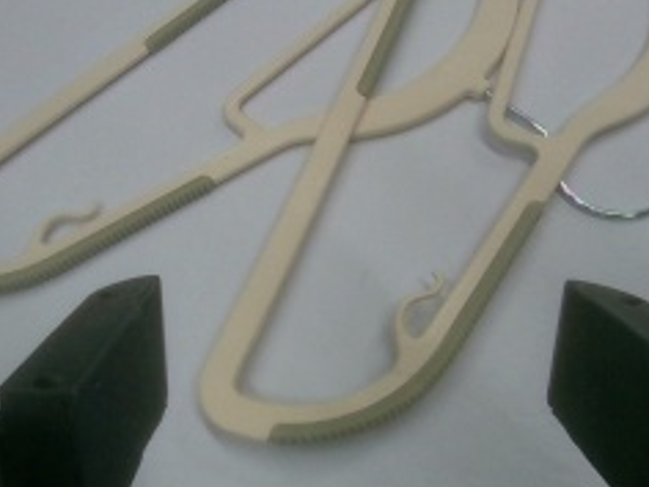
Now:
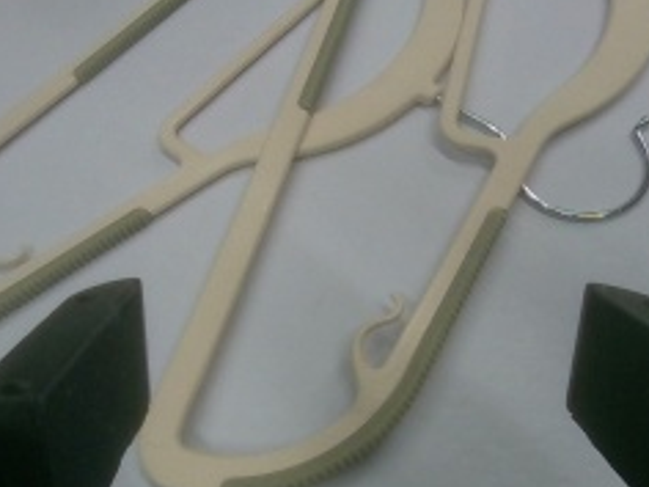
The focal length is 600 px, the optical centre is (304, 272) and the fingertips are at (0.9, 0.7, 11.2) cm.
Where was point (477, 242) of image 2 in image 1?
[514, 232]
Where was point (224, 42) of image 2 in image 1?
[287, 24]
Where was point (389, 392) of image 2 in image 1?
[425, 359]
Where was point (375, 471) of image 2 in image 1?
[407, 428]
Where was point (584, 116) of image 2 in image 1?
[624, 121]
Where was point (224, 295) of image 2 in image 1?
[279, 261]
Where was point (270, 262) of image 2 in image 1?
[323, 234]
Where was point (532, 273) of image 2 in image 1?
[562, 263]
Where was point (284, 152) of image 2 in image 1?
[341, 134]
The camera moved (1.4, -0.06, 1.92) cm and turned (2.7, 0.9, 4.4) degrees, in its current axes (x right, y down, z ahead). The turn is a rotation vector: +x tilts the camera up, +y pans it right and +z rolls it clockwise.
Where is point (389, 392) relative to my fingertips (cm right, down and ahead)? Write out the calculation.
In image 1: (425, 359)
Lens distortion: small
Corrected for the turn = (425, 359) rotated by (-2.7, -0.9, -4.4) degrees = (424, 378)
Parallax in x = 424 - 389 = 35 px
Pixels from centre = 424 - 304 = 120 px
Depth = (focal length · move right - pixels from centre · move ahead) / parallax = (600 · 1.4 - 120 · 1.92) / 35 = (840 - 230.4) / 35 = 609.6 / 35 = 17.4 cm
Right of the camera = (x - centre x) · depth / focal length = (389 - 304) · 17.4 / 600 = 2.5 cm
Down from the camera = (y - centre y) · depth / focal length = (392 - 272) · 17.4 / 600 = 3.5 cm
Offset = (right, down, depth) - fingertips = (2.5, 3.5, 17.4) - (0.9, 0.7, 11.2) = (1.6, 2.8, 6.2) cm
Would closing now pinch that exact spot? no
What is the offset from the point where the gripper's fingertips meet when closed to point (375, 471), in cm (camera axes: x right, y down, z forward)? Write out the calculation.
In image 1: (407, 428)
Lens distortion: small
Corrected for the turn = (407, 428) rotated by (-2.7, -0.9, -4.4) degrees = (411, 450)
Parallax in x = 411 - 375 = 36 px
Pixels from centre = 411 - 304 = 107 px
Depth = (focal length · move right - pixels from centre · move ahead) / parallax = (600 · 1.4 - 107 · 1.92) / 36 = (840 - 205.44) / 36 = 634.56 / 36 = 17.6 cm
Right of the camera = (x - centre x) · depth / focal length = (375 - 304) · 17.6 / 600 = 2.1 cm
Down from the camera = (y - centre y) · depth / focal length = (471 - 272) · 17.6 / 600 = 5.8 cm
Offset = (right, down, depth) - fingertips = (2.1, 5.8, 17.6) - (0.9, 0.7, 11.2) = (1.2, 5.1, 6.4) cm
Would closing now pinch that exact spot? no
